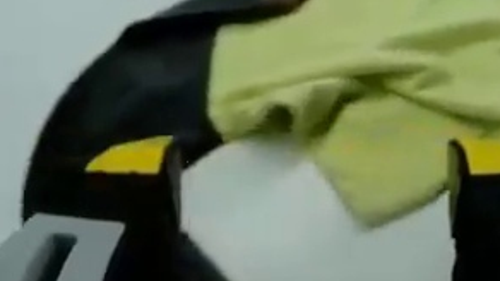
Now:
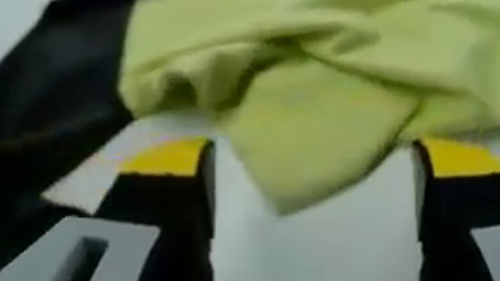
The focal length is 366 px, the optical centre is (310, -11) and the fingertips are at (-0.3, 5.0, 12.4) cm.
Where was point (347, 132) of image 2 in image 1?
[425, 158]
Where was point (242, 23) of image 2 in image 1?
[329, 60]
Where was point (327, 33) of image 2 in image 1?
[409, 72]
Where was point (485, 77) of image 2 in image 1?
out of view
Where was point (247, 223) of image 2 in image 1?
[334, 237]
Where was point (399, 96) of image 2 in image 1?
[470, 129]
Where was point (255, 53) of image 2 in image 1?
[344, 88]
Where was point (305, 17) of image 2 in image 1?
[389, 58]
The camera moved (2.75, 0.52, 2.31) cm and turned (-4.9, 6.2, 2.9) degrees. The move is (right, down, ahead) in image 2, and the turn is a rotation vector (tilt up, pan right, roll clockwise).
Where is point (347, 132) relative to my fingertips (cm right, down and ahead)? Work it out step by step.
In image 1: (425, 158)
Lens distortion: too large to triangulate
Estimated depth: about 15.9 cm
Right of the camera: about 1.7 cm
Down from the camera: about 6.6 cm
Offset = (right, down, depth) - fingertips = (1.7, 6.6, 15.9) - (-0.3, 5.0, 12.4) = (2.0, 1.6, 3.5) cm
Is that point where the fingertips would close? no
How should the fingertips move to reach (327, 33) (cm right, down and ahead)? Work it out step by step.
In image 1: (409, 72)
Lens distortion: too large to triangulate
Estimated depth: about 18.2 cm
Right of the camera = (x - centre x) * depth / focal length = (327 - 310) * 18.2 / 366 = 0.8 cm
Down from the camera = (y - centre y) * depth / focal length = (33 - (-11)) * 18.2 / 366 = 2.2 cm
Offset = (right, down, depth) - fingertips = (0.8, 2.2, 18.2) - (-0.3, 5.0, 12.4) = (1.1, -2.8, 5.8) cm
Is that point where the fingertips would close? no
